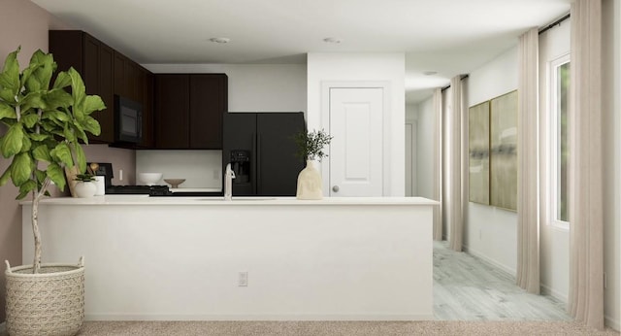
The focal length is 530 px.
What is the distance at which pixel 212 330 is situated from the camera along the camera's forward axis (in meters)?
3.69

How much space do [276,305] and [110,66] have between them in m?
2.75

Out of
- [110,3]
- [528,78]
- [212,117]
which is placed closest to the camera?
[110,3]

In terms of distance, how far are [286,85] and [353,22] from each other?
2.04 meters

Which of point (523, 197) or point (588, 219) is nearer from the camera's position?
point (588, 219)

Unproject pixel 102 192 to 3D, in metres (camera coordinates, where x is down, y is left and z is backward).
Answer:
(0.22, 1.83, -4.68)

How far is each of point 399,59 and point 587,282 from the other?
10.1 ft

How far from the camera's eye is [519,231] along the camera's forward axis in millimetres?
5277

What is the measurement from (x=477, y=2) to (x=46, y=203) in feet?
11.8

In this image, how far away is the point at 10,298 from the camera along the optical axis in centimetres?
342

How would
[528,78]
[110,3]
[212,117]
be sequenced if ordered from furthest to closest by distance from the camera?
1. [212,117]
2. [528,78]
3. [110,3]

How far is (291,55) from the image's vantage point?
6113 mm

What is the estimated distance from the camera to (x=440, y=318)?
13.3ft

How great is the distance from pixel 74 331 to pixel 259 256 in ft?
4.33

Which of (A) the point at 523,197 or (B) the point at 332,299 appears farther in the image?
(A) the point at 523,197

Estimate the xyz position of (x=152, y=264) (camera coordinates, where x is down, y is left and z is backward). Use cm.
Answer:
(71, 116, -391)

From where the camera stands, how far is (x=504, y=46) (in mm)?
5719

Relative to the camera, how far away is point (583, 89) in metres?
3.90

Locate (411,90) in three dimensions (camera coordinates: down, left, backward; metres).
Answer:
(-1.31, -1.72, -9.04)

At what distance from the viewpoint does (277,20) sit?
15.4ft

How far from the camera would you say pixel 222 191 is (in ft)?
19.9

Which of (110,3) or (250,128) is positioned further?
(250,128)

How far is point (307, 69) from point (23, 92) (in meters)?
3.34
